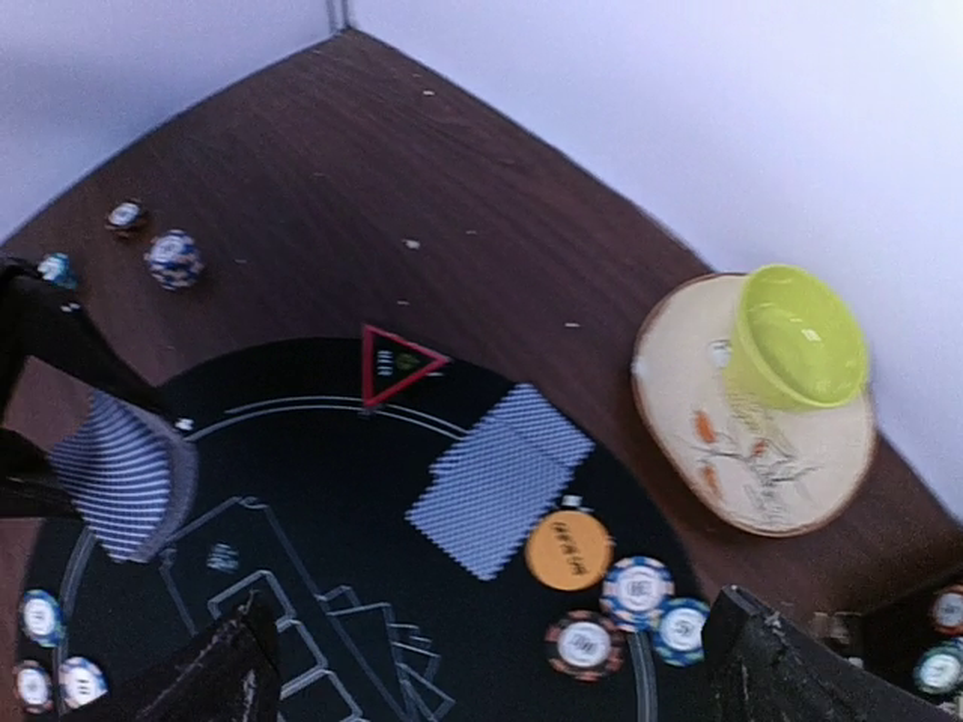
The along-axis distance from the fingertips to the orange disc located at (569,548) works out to 15.5 centimetres.
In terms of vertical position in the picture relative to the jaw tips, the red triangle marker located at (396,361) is further up.
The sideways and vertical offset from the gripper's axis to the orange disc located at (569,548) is 4.6 centimetres to the right and 13.2 centimetres down.
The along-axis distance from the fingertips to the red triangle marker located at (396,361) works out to 24.1 centimetres.
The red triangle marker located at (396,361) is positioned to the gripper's left.
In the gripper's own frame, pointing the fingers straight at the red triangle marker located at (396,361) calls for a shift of 6.3 centimetres to the left and 5.0 centimetres down.
